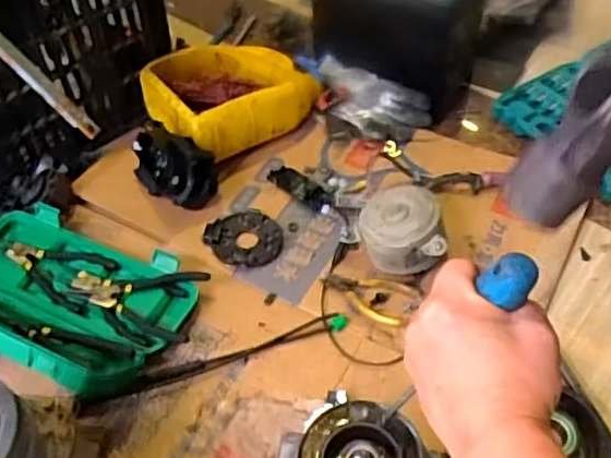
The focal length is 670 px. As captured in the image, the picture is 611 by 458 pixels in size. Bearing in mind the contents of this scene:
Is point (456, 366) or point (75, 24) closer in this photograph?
point (456, 366)

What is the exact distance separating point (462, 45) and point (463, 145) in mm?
160

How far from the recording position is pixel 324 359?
76.6 cm

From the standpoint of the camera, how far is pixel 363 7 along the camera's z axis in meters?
0.99

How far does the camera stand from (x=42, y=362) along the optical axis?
0.69m

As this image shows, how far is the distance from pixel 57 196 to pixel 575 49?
941 mm

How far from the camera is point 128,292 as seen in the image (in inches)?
31.93

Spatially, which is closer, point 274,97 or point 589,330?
point 589,330

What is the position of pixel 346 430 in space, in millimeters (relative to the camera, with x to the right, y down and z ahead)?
(32, 155, 519)

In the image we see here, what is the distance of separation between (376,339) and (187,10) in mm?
868

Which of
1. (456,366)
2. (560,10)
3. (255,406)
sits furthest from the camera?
(560,10)

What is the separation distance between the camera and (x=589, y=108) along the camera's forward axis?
29.0 cm

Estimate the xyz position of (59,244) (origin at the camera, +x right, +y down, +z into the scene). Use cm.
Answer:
(-31.0, 2.0, 86.2)

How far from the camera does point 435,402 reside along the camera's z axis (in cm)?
38.3

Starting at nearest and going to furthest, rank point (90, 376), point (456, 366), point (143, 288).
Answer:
point (456, 366) < point (90, 376) < point (143, 288)

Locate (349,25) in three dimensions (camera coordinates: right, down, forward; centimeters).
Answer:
(6.9, -31.8, 105.2)

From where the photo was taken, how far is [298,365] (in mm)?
764

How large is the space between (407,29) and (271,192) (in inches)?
12.95

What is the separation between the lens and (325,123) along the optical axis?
103.1 cm

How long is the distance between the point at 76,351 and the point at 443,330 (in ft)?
1.58

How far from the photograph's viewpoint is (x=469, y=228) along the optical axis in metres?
0.90

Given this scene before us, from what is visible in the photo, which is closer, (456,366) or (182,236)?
(456,366)

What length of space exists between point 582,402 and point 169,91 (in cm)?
65.3
